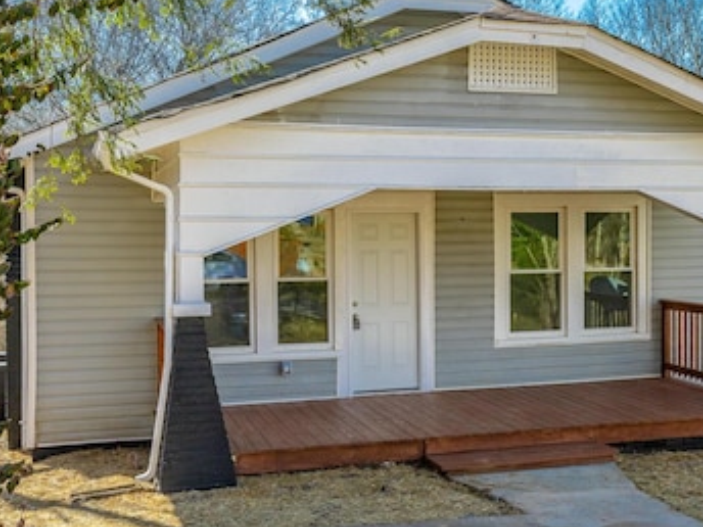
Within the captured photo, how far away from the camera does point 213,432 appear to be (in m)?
7.51

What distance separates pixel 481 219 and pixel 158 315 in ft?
10.9

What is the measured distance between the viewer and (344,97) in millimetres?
7881

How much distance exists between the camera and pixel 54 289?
29.8 ft

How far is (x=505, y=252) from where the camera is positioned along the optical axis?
1014 centimetres

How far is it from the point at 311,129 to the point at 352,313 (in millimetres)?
2560

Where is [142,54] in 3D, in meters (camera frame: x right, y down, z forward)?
(-4.40, -4.44, 21.27)

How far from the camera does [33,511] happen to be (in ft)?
24.1

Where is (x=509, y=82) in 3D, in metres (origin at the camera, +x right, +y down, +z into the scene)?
(1.34, -1.53, 8.27)

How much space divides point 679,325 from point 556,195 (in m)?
1.94

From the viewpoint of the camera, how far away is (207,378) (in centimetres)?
751

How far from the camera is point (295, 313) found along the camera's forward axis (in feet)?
31.6

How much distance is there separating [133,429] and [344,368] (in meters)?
2.01

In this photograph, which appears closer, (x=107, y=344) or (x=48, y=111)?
(x=107, y=344)

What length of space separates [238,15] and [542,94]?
1275 centimetres

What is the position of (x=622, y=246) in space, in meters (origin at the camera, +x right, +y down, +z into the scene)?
(2.93, -0.19, 10.54)

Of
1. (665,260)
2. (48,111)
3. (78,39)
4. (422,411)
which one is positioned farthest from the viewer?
(48,111)

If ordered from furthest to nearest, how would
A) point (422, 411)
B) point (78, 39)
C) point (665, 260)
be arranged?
point (665, 260)
point (422, 411)
point (78, 39)

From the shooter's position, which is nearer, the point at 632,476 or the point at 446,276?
the point at 632,476

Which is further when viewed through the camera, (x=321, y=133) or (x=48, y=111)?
(x=48, y=111)

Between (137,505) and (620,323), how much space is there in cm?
560

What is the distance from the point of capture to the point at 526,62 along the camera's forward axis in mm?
8308

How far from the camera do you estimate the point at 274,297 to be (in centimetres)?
951
